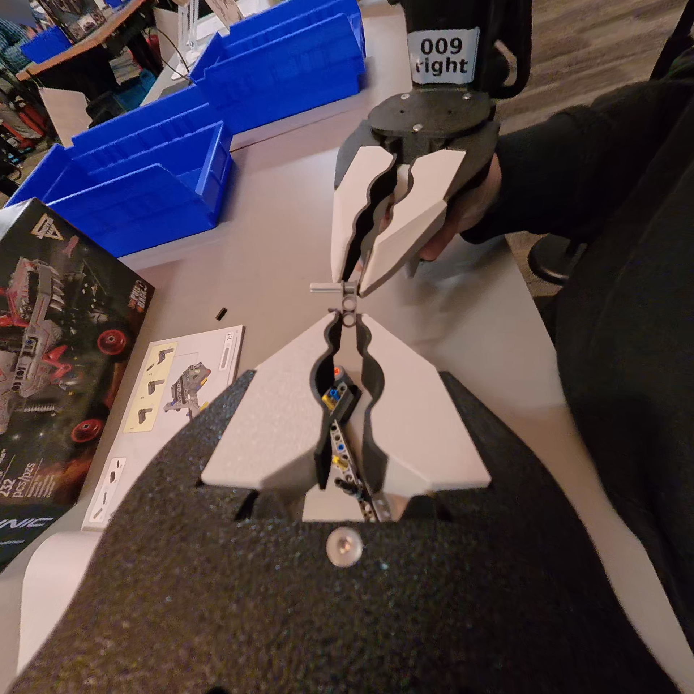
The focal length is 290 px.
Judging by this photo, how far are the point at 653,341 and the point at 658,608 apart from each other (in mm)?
136

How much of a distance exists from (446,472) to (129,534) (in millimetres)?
65

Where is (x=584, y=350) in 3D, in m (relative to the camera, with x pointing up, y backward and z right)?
(-0.002, -0.187, 0.153)

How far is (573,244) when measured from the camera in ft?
3.373

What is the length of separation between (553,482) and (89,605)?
9.0 cm

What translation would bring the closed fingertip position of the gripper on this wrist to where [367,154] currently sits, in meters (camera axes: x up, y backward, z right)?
(0.103, -0.025, 0.012)

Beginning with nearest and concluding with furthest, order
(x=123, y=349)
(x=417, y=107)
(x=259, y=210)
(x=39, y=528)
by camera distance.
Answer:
(x=417, y=107) → (x=39, y=528) → (x=123, y=349) → (x=259, y=210)

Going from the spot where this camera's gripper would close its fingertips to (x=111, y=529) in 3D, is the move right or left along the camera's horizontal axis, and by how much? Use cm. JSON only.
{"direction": "left", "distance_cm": 4.5}

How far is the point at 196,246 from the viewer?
0.421m

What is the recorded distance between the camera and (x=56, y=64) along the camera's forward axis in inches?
85.17

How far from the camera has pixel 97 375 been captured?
0.308 metres

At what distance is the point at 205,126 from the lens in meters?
0.476

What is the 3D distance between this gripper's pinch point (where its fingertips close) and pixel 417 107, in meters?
0.149

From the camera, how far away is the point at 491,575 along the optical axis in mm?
47

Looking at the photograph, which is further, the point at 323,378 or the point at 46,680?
the point at 323,378

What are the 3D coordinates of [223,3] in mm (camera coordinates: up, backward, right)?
(982, -833, -353)

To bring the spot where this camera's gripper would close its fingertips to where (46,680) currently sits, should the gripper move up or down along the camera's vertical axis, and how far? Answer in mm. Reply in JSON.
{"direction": "down", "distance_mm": 60}

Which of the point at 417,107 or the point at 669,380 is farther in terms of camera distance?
the point at 417,107

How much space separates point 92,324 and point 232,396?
330 mm

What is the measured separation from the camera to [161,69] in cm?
310.3

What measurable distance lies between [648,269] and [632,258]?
1.6cm

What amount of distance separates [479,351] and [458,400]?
0.557 feet

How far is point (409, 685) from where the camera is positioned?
0.121 feet

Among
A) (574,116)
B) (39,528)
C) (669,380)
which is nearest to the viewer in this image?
(669,380)

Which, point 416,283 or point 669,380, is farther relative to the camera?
point 416,283

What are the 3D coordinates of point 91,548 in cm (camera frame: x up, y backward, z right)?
(-15.3, -22.1, -19.4)

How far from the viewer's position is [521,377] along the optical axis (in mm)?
219
